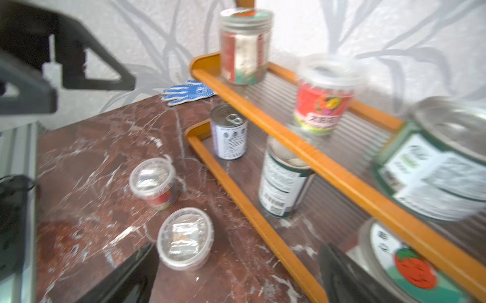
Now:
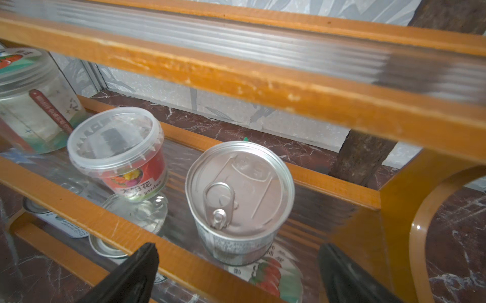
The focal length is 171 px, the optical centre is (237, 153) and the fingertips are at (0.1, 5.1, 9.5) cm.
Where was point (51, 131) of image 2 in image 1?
[252, 69]
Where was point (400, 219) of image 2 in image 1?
out of view
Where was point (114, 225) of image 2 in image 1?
[297, 139]
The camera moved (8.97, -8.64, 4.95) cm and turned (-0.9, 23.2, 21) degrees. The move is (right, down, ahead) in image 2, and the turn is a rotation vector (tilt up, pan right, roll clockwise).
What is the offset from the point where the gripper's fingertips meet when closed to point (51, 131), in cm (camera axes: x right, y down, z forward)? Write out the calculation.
Same point in image 1: (252, 69)
Lens distortion: small
Without the rotation = (252, 69) rotated by (0.9, -23.2, -21) degrees = (146, 72)
Parallax in x = 146 - 51 = 95 px
Pixels from centre = 146 - 237 = -91 px
Depth = (focal length × move right - pixels from centre × move ahead) / parallax = (171 × 8.97 - (-91) × 4.95) / 95 = (1533.87 - (-450.45)) / 95 = 1984.32 / 95 = 20.9 cm
Right of the camera ≈ -22.8 cm
Down from the camera ≈ -2.5 cm
From the fingertips = (right, down, depth) - fingertips = (-22.8, -2.5, 20.9) - (0.1, 5.1, 9.5) = (-22.9, -7.6, 11.4) cm
Would closing now pinch that exact spot? no
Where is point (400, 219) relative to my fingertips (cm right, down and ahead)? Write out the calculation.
Same point in image 1: out of view, so can't triangulate
Depth ≈ 14.7 cm
Right of the camera ≈ 14.0 cm
Down from the camera ≈ 5.4 cm
From the fingertips = (right, down, depth) - fingertips = (14.0, 5.4, 14.7) - (0.1, 5.1, 9.5) = (13.9, 0.3, 5.2) cm
Would closing now pinch that exact spot? no
